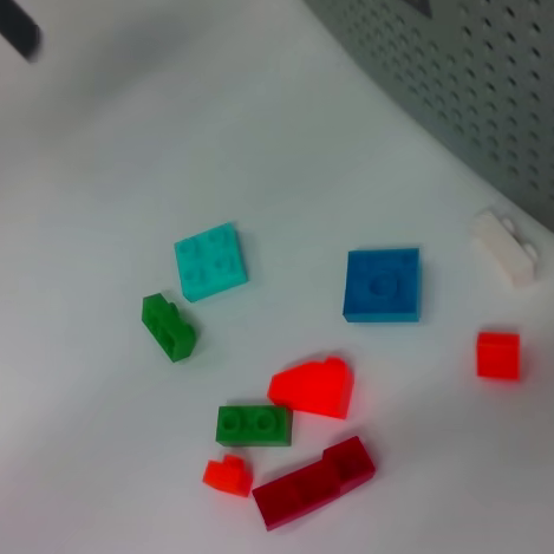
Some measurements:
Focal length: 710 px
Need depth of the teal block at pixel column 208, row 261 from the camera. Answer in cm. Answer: 35.2 centimeters
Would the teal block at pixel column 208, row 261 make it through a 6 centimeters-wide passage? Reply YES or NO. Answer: YES
